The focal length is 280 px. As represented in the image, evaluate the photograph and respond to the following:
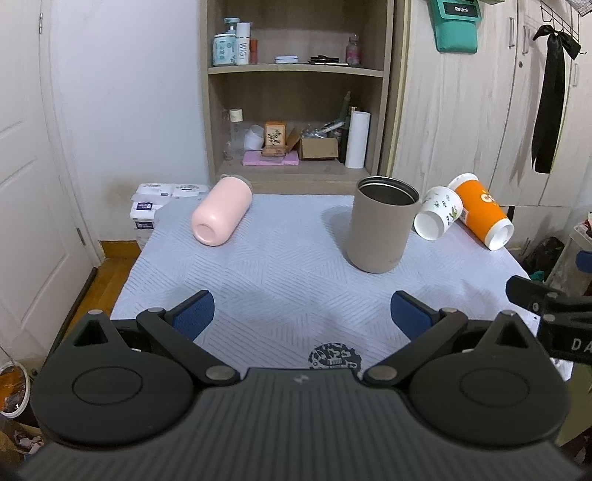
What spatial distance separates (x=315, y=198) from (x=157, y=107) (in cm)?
87.4

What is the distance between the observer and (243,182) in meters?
0.40

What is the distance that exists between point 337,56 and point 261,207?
70.0cm

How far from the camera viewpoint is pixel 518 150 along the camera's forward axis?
26.36 inches

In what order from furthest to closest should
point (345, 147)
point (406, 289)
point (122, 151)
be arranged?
point (122, 151) → point (345, 147) → point (406, 289)

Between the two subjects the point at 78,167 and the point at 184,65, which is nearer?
the point at 184,65

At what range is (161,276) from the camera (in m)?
0.31

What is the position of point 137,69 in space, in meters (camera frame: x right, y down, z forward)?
(-0.659, -0.649, 0.825)

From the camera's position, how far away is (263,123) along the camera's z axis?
0.94 m

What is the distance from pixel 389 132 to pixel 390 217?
50.1 centimetres

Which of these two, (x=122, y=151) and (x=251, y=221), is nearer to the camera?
(x=251, y=221)

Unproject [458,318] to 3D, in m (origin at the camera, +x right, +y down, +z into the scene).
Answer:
(0.058, 0.032, 0.084)

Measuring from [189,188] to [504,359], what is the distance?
1029mm

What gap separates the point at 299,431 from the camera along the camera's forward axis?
4.2 cm

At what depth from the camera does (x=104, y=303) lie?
1100 millimetres

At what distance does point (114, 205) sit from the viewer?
116.0cm

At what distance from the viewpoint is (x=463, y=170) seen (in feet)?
2.35

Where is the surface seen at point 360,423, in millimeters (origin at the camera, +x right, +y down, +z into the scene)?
(12, 38, 43)

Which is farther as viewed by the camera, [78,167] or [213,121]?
[78,167]

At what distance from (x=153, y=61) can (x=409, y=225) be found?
3.592ft

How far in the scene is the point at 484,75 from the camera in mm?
545

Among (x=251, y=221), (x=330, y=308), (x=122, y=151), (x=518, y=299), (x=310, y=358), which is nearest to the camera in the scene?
(x=518, y=299)

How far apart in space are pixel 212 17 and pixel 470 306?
2.770ft
